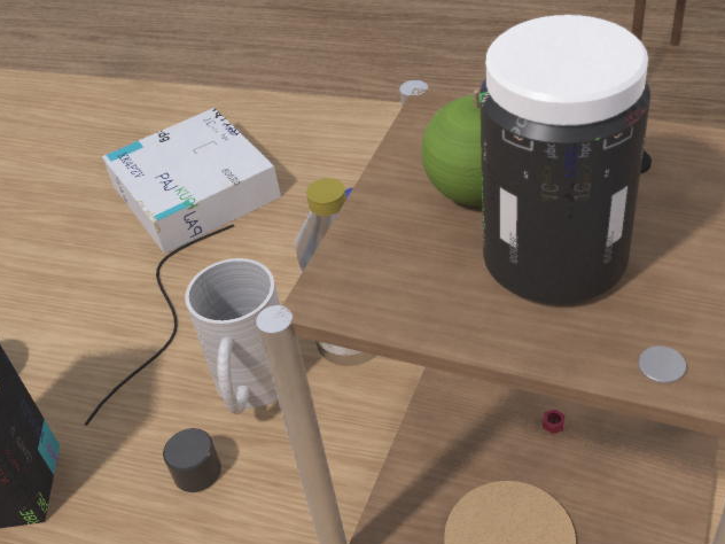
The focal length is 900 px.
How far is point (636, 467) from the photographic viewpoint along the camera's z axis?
0.68m

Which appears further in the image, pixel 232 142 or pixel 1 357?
pixel 232 142

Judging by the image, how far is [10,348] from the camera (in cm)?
85.3

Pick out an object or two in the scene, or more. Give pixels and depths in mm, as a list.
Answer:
- box (192,178): 937 mm
- cylinder (192,460): 699 mm
- coaster (509,541): 644 mm
- nut (551,426): 703 mm

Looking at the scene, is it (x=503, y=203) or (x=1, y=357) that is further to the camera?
(x=1, y=357)

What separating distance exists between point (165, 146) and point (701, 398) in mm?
716

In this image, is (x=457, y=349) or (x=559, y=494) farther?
(x=559, y=494)

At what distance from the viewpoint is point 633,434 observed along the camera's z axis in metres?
0.70

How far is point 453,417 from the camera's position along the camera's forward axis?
2.394 ft

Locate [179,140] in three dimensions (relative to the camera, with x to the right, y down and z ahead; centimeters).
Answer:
(-20.1, -14.5, 98.8)

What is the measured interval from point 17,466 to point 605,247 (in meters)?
0.48

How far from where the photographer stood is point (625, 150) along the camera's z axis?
1.258 ft

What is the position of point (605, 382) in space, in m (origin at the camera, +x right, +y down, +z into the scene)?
(0.112, 0.051, 0.412)

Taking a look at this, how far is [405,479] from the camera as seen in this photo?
0.69 m

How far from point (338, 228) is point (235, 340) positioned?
0.765ft

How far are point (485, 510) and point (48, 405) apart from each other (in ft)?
1.30

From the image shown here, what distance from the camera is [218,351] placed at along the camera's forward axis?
0.70 metres

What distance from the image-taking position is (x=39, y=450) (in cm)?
72.1
